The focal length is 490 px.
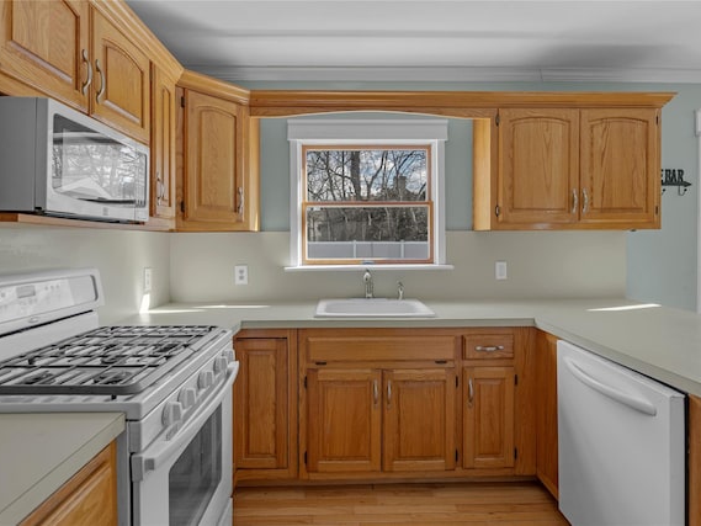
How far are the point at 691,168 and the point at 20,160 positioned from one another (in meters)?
3.55

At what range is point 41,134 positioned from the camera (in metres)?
1.20

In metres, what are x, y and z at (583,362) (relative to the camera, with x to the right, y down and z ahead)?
(0.88, 0.38, 1.85)

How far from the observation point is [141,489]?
1.09m

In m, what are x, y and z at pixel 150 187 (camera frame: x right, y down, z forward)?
(-0.83, -0.31, 2.03)

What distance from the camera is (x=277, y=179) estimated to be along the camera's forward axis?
300 centimetres

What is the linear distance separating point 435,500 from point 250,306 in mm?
1382

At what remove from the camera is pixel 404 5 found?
2250 millimetres

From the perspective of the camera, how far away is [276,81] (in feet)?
9.80

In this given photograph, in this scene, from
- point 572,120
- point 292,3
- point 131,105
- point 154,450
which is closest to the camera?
point 154,450

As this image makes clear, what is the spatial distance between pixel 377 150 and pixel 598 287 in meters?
1.62

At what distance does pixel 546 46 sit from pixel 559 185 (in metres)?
0.76

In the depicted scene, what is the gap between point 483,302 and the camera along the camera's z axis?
9.49ft

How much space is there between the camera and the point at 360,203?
10.1 ft

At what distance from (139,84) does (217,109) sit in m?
0.62

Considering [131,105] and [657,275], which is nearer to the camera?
[131,105]

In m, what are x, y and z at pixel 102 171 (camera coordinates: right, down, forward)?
(-0.77, -0.28, 1.52)

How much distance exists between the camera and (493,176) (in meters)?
2.72

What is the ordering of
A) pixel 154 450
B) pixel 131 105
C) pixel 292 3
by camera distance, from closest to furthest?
1. pixel 154 450
2. pixel 131 105
3. pixel 292 3

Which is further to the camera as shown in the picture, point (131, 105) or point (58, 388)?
point (131, 105)

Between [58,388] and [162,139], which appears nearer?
[58,388]

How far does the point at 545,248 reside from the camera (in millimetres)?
3046

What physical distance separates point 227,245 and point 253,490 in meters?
1.37
